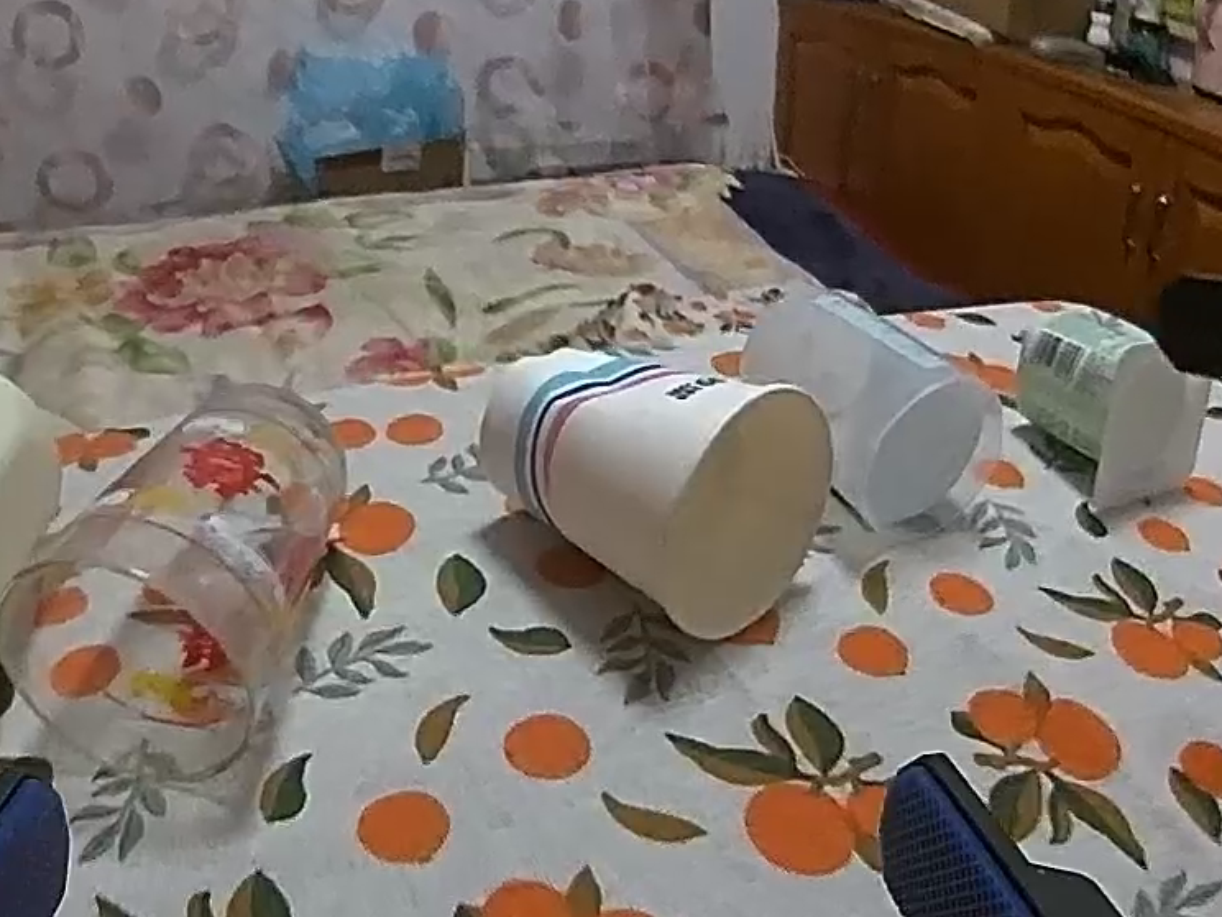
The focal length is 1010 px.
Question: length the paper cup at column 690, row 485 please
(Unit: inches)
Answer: 4.0 inches.

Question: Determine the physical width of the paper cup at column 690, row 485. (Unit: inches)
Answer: 2.3 inches.

